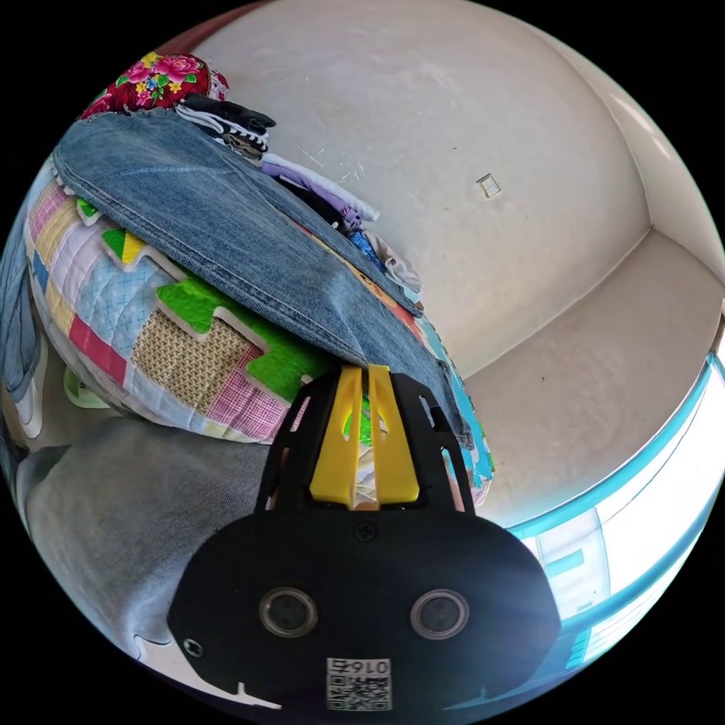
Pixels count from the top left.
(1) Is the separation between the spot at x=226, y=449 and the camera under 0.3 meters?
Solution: Yes.
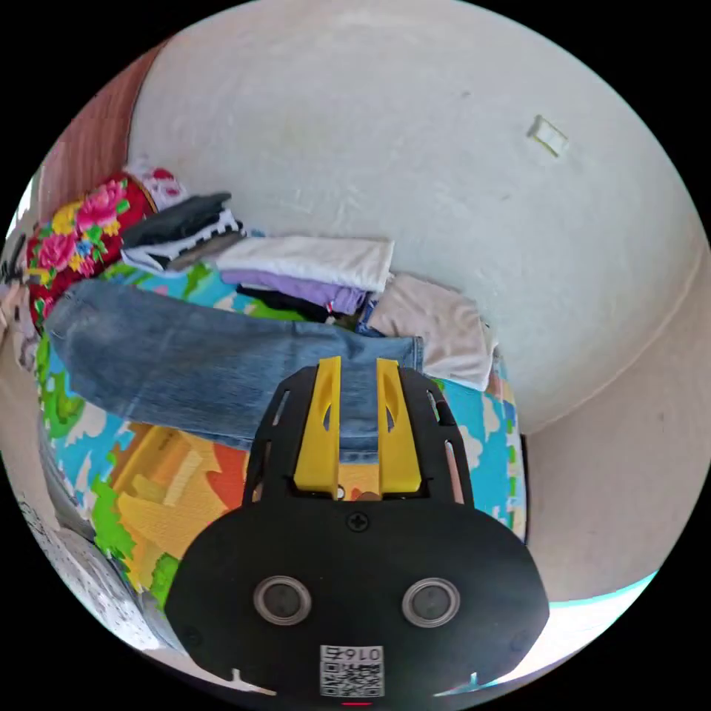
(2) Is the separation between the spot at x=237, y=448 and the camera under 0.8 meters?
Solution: Yes.
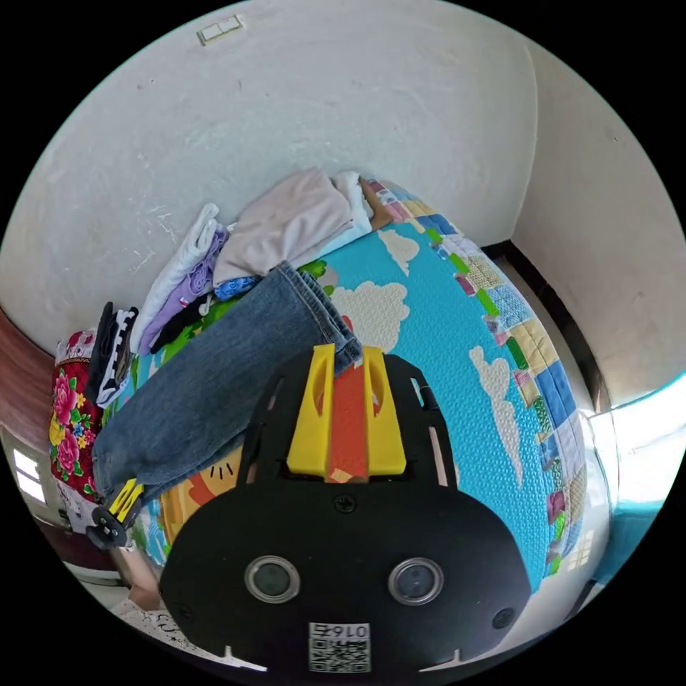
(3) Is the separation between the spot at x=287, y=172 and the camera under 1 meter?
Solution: Yes.
